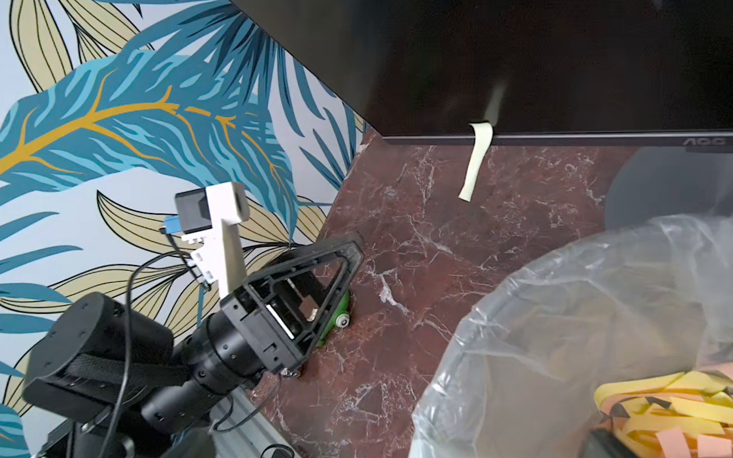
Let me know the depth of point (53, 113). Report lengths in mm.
It's 543 mm away.
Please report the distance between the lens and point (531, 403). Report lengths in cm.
Point (531, 403) sits about 24.2 cm away.
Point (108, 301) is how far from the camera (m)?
About 0.282 m.
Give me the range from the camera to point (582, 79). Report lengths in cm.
Point (582, 79) sits about 24.2 cm away.
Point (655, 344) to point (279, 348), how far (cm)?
Somewhere around 25.5 cm.
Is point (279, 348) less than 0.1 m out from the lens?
no
